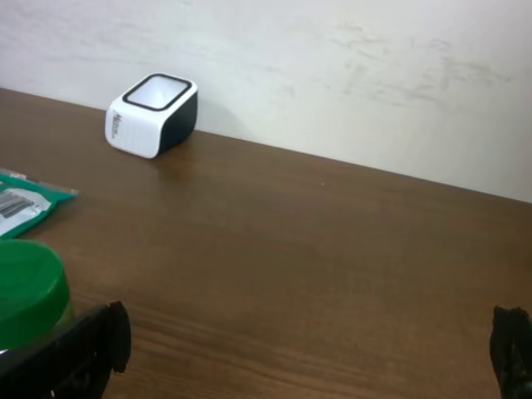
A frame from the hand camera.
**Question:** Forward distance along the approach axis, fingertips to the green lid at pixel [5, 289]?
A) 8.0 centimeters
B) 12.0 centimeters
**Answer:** A

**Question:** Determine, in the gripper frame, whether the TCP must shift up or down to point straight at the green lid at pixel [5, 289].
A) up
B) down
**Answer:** B

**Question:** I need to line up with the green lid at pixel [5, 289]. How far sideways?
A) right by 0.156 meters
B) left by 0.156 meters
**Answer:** B

